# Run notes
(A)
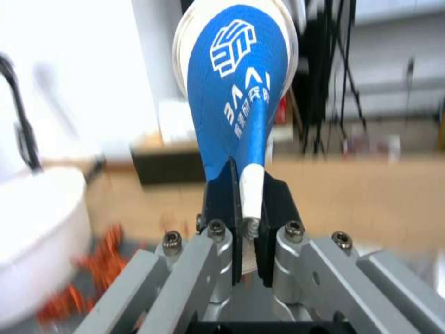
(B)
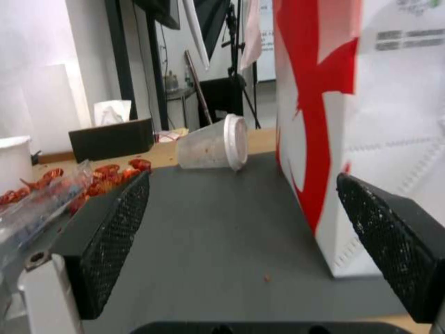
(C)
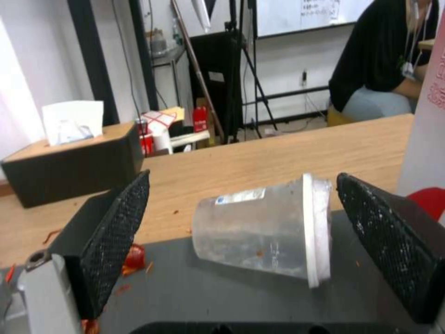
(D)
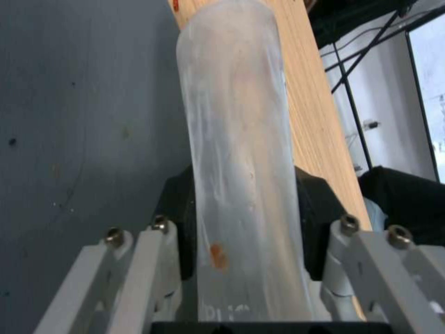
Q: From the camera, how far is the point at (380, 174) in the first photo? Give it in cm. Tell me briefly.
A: Somewhere near 35.9 cm.
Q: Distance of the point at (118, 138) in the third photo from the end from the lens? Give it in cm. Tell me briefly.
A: The point at (118, 138) in the third photo from the end sits about 69.5 cm away.
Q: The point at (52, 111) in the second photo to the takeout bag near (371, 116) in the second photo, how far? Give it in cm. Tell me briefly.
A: My estimate is 89.9 cm.
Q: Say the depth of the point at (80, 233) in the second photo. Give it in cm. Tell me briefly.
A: The point at (80, 233) in the second photo sits about 7.6 cm away.
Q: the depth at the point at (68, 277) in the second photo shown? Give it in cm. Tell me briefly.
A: Roughly 6.9 cm from the viewpoint.
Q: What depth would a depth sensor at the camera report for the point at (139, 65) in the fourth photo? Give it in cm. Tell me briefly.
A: That's 12.0 cm.
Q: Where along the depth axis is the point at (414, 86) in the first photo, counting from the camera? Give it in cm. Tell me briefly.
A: I'd say 217.0 cm.
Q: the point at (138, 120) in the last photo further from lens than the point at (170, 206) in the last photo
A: Yes
